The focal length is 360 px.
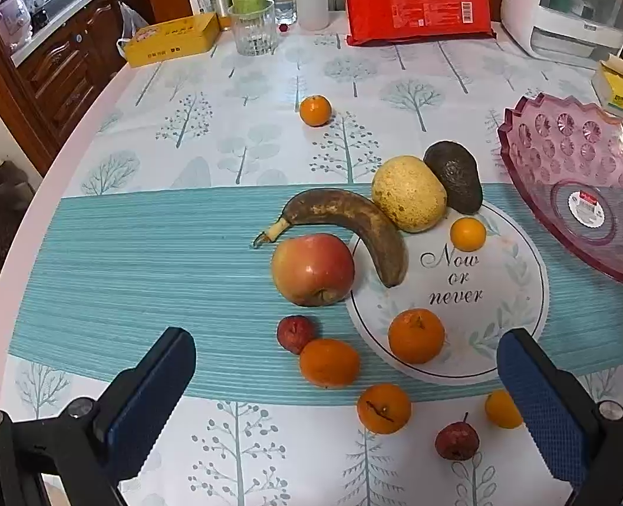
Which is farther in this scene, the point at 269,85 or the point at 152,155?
the point at 269,85

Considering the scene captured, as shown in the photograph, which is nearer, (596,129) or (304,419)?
(304,419)

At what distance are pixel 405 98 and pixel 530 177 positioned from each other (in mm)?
212

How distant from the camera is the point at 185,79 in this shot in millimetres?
545

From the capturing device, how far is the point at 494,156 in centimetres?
39.6

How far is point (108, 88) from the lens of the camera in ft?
1.894

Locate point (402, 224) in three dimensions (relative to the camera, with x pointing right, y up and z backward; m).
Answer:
(0.083, 0.026, -0.321)

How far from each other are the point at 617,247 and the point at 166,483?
515mm

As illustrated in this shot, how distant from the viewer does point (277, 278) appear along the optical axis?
0.948ft

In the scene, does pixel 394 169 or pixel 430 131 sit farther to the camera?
pixel 430 131

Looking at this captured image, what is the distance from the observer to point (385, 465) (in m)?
0.245

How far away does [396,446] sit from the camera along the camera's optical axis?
0.252 meters

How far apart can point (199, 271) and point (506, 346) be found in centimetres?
30.3

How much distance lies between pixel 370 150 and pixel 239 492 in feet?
1.252

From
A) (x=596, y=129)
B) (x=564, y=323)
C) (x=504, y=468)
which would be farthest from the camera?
(x=596, y=129)

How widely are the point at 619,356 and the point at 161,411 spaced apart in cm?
38.6

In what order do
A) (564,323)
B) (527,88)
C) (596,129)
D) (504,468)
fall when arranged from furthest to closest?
(527,88)
(596,129)
(564,323)
(504,468)

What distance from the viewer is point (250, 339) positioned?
1.018ft

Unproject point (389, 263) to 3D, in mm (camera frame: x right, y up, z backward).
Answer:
(68, -10, -312)

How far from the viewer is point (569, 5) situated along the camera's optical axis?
0.405 meters

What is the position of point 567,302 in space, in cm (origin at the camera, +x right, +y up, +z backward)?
(25.0, -5.4, -29.2)

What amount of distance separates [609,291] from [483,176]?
0.657 ft

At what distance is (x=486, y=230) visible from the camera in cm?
34.4
